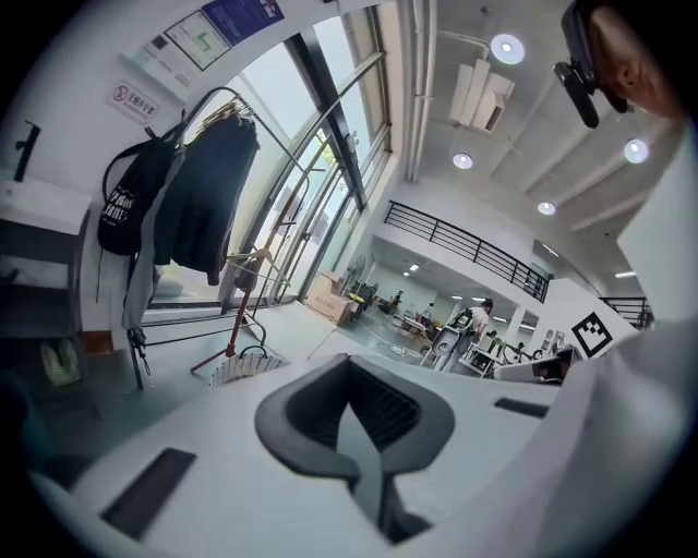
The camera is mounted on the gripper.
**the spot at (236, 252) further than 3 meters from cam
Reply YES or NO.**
NO

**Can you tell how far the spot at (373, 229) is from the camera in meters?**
4.64

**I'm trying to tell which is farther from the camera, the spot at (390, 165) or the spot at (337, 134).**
spot at (390, 165)

